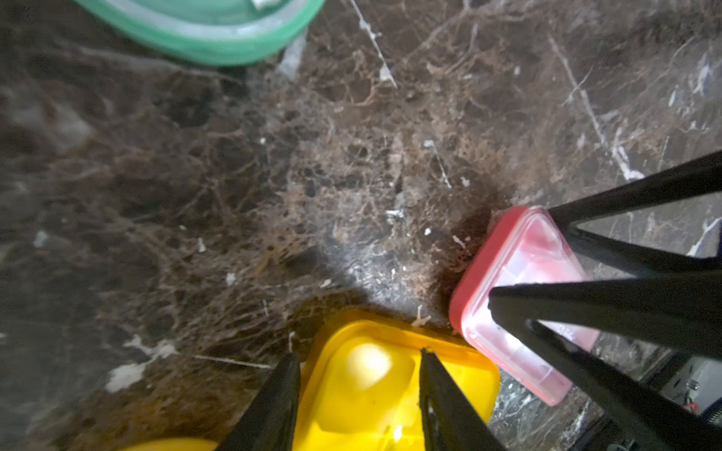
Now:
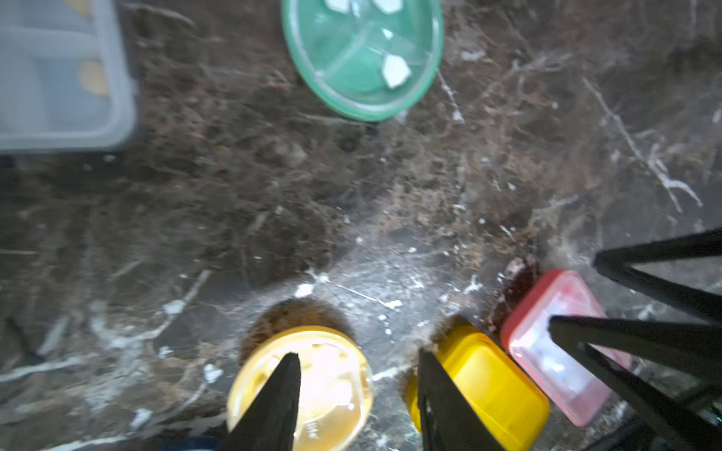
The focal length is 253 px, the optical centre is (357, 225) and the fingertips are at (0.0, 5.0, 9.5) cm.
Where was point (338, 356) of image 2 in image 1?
out of view
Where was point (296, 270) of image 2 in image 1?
[103, 346]
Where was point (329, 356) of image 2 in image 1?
out of view
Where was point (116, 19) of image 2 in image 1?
out of view
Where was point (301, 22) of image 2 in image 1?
out of view
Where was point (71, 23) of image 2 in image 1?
out of view
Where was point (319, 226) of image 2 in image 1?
[143, 261]
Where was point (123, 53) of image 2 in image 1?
out of view
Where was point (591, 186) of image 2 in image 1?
[556, 179]
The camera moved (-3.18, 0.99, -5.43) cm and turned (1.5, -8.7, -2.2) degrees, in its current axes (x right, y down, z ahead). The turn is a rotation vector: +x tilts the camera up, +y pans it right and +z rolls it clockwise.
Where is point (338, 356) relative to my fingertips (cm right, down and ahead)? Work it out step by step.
Same point in image 1: out of view, so can't triangulate
Depth ~ 13.7 cm
Right of the camera ~ -1.0 cm
Down from the camera ~ 6.6 cm
From the fingertips = (right, down, depth) - fingertips = (-1.0, 6.6, 13.7) - (0.0, 5.0, 9.5) = (-1.0, 1.6, 4.2) cm
Between the fingers? no
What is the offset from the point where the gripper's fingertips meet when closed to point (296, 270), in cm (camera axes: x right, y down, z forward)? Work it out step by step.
Same point in image 1: (103, 346)
Lens distortion: small
Without the rotation = (103, 346) rotated by (-1.5, 8.7, 2.2) degrees = (164, 330)
Shift in x = 164 - 296 = -132 px
Pixels from centre = 164 - 357 = -193 px
Depth = (focal length * move right - pixels from centre * move ahead) / shift = (253 * (-3.18) - (-193) * (-5.43)) / (-132) = (-804.54 - 1047.99) / (-132) = -1852.53 / (-132) = 14.0 cm
Right of the camera ~ -3.4 cm
Down from the camera ~ 2.3 cm
From the fingertips = (right, down, depth) - fingertips = (-3.4, 2.3, 14.0) - (0.0, 5.0, 9.5) = (-3.4, -2.7, 4.5) cm
Between the fingers? no
